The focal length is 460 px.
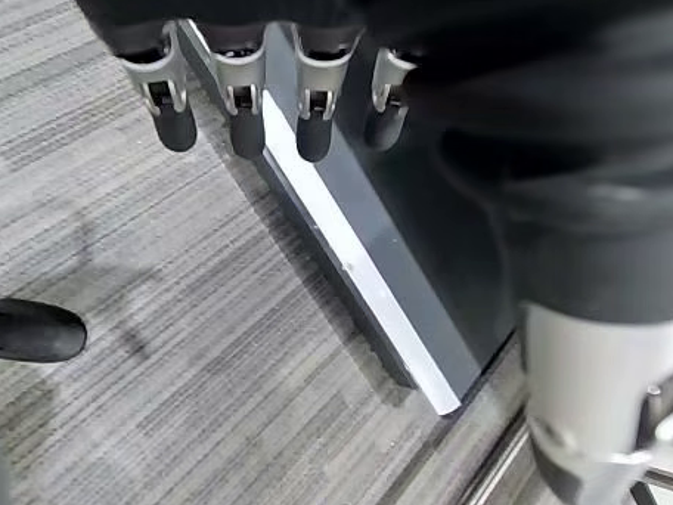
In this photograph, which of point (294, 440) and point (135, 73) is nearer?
point (135, 73)

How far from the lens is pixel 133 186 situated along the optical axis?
619 millimetres

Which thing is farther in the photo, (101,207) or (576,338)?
(101,207)

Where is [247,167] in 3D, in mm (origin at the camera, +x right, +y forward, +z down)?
(-138, 709, -132)

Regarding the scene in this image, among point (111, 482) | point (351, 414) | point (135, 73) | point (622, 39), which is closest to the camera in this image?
point (622, 39)

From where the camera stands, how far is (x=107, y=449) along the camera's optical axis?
576 millimetres

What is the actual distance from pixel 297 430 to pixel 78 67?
0.603 meters

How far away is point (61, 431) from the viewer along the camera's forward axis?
55.2 cm

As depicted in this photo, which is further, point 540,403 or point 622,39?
point 540,403

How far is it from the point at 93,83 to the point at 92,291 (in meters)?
0.278

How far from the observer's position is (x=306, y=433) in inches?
28.49

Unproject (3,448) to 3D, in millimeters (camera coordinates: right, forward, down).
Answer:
(-385, 520, 226)

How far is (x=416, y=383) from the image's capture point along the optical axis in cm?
64.9

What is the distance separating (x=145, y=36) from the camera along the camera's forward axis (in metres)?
0.100

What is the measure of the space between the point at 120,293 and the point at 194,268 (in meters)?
0.102

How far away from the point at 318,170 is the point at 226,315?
256 millimetres

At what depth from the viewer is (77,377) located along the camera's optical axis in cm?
56.6

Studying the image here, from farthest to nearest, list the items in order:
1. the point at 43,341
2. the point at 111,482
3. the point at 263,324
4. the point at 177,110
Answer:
the point at 263,324 > the point at 111,482 > the point at 43,341 > the point at 177,110

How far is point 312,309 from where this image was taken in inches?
29.50

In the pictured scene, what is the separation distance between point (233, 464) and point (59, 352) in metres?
0.286

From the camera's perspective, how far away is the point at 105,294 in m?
0.589

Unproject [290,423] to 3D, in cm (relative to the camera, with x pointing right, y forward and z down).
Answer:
(-7.2, 71.1, 26.2)

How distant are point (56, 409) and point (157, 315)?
159mm
